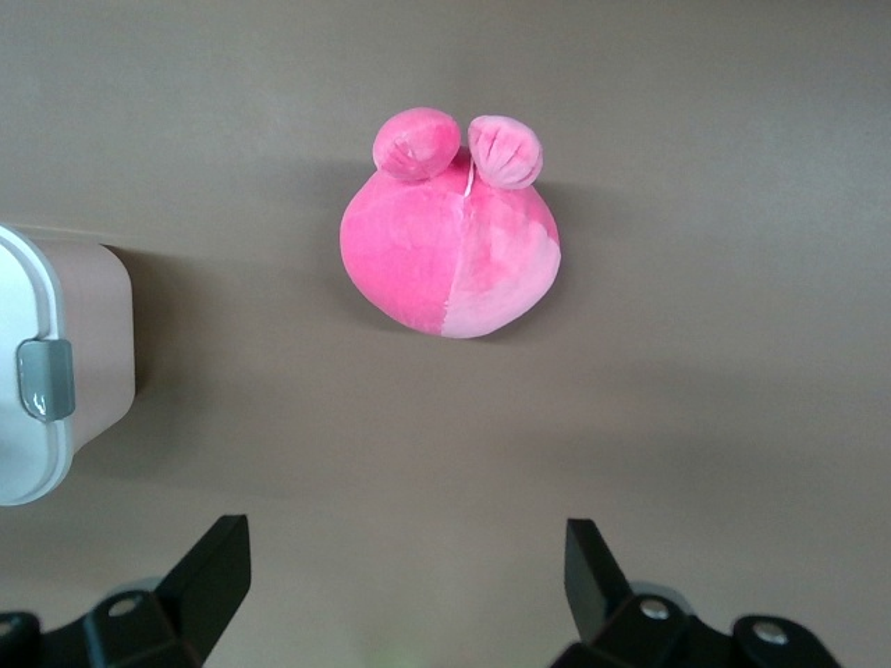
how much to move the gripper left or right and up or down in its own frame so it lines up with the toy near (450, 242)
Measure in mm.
14 mm right / 100 mm up

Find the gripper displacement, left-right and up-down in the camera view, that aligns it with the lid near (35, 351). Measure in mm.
307 mm left / 19 mm up

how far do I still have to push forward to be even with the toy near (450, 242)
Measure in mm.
~239 mm

